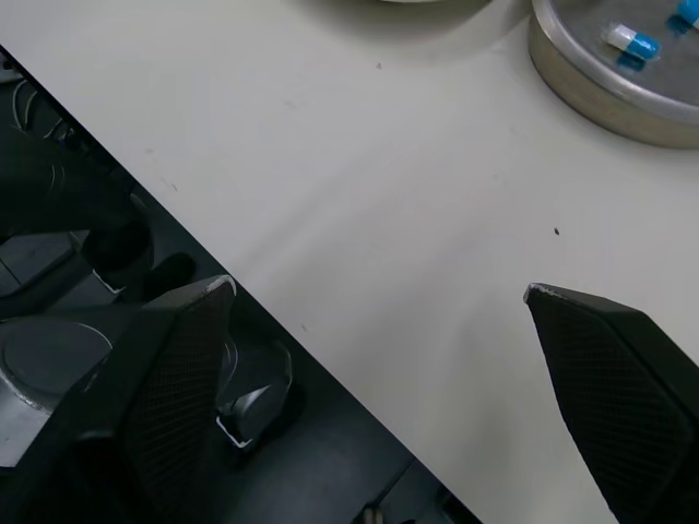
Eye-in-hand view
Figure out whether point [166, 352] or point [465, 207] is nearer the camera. point [166, 352]
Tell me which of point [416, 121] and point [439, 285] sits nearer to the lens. point [439, 285]
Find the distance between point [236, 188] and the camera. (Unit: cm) 17.8 cm
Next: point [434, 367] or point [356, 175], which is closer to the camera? point [434, 367]
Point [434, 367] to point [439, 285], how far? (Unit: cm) 3.1 cm
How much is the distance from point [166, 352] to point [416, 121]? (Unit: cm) 15.5 cm
